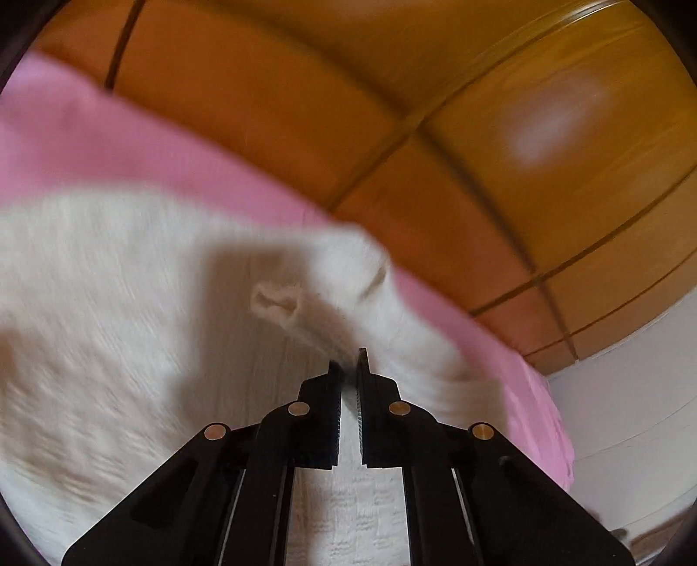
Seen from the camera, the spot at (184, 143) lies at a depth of 21.4 centimetres.
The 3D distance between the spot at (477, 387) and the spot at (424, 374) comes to 8.2 centimetres.
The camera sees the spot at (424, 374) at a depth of 24.1 centimetres.
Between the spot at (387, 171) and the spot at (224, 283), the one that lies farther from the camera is the spot at (387, 171).
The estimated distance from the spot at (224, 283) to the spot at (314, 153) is 20.5 centimetres.
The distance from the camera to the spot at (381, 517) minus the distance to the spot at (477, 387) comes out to -12.5 centimetres.
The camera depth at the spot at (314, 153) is 28.5 centimetres.
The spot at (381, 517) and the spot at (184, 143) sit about 38.1 centimetres from each other.
